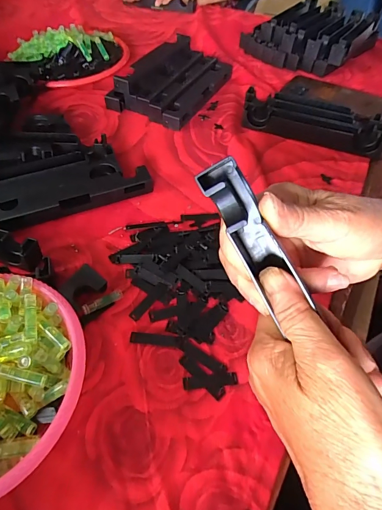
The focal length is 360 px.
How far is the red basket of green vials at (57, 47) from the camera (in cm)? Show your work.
Edge pixels: (9, 60), (126, 45)
Real size: about 22.4 cm
Size in the image = sqrt((126 - 9)^2 + (60 - 45)^2) = 118 px
Distance from the camera = focal length * real size / size in the image = 360 * 22.4 / 118 = 68.3 cm
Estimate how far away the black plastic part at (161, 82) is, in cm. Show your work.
Edge pixels: (190, 38), (117, 112)
Real size: about 17.6 cm
Size in the image = sqrt((190 - 117)^2 + (112 - 38)^2) = 104 px
Distance from the camera = focal length * real size / size in the image = 360 * 17.6 / 104 = 60.9 cm
